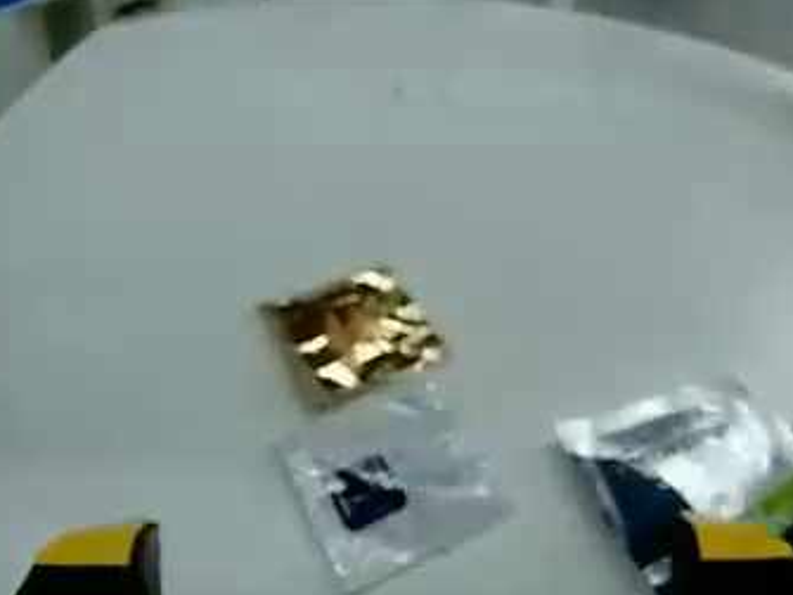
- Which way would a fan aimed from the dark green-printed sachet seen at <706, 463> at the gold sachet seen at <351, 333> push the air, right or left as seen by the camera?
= left
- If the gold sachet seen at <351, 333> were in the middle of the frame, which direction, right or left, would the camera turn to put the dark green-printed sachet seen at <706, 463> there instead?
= right
